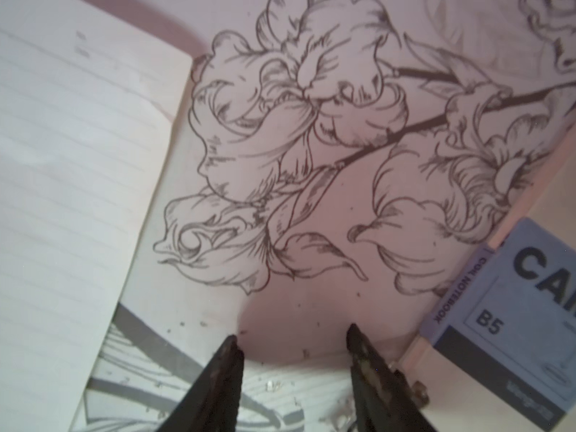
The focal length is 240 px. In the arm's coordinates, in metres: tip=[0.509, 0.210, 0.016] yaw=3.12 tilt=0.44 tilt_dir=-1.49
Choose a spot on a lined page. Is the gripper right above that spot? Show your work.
Lined page: at (49, 188)
Spot straight below the gripper: (296, 345)
Error right in the image: about -0.097 m
Error up in the image: about 0.058 m
Image right, in the arm's axes = (cos(yaw), sin(yaw)) = (cos(3.12), sin(3.12)) = (-1.000, 0.022)
Image up, in the arm's axes = (-sin(yaw), cos(yaw)) = (-0.022, -1.000)
Move = error right * image right + error up * image up = -0.097 * (-1.000, 0.022) + 0.058 * (-0.022, -1.000) = (0.096, -0.060) m
New position = tip + move = (0.509, 0.210) + (0.096, -0.060) = (0.605, 0.150) m
Distance to move = sqrt(0.096^2 + (-0.060)^2) = 0.113 m
Lined up (within 0.02 m)? 0.113 >= 0.02, so no
